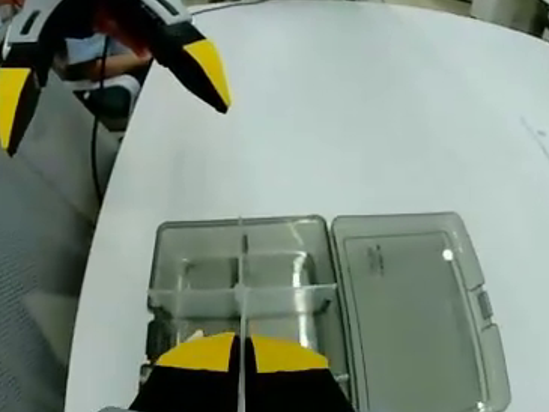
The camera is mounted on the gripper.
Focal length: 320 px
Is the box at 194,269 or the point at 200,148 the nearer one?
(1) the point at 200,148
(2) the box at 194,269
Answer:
2
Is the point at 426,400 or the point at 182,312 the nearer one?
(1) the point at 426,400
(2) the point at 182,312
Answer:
1
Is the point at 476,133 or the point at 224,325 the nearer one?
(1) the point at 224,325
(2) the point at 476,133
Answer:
1
